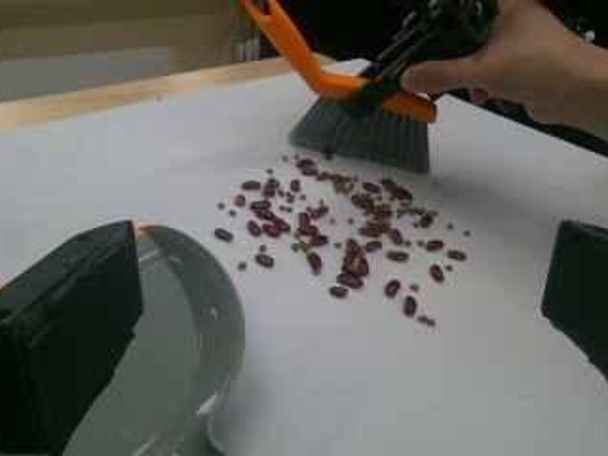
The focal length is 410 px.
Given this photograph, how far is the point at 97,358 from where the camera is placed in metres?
0.07

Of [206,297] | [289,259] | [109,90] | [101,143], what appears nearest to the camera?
[206,297]

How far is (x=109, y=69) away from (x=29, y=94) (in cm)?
28.9

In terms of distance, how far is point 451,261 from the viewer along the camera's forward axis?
31.5 centimetres

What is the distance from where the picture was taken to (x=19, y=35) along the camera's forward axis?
1271 millimetres

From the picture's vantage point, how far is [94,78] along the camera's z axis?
1.50 m

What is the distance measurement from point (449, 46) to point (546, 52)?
0.07 metres

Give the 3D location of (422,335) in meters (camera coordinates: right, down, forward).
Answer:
(0.073, 0.066, 0.253)

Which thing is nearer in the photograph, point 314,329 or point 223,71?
point 314,329

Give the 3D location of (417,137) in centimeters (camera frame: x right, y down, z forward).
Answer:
(12.6, -10.1, 46.1)

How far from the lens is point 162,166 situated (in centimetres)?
34.7

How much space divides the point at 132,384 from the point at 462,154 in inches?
16.19

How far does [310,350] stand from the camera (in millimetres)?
231

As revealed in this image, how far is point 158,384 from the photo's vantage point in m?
0.20

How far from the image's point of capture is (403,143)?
447mm

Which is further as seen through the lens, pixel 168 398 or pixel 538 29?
pixel 538 29

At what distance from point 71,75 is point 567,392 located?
5.484ft

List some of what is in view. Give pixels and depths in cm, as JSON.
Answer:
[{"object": "grey dustpan", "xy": [209, 314], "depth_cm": 22.2}]
